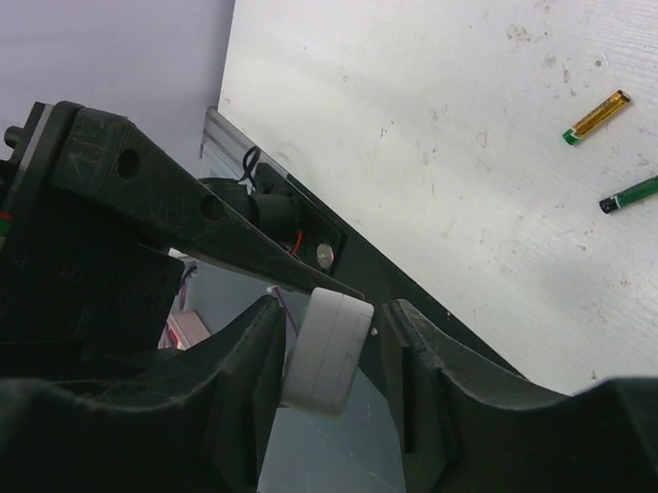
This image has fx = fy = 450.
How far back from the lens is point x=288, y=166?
583 mm.
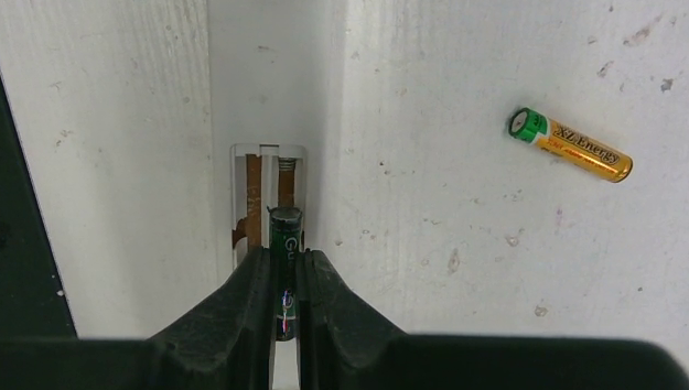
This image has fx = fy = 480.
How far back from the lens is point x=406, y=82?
162 mm.
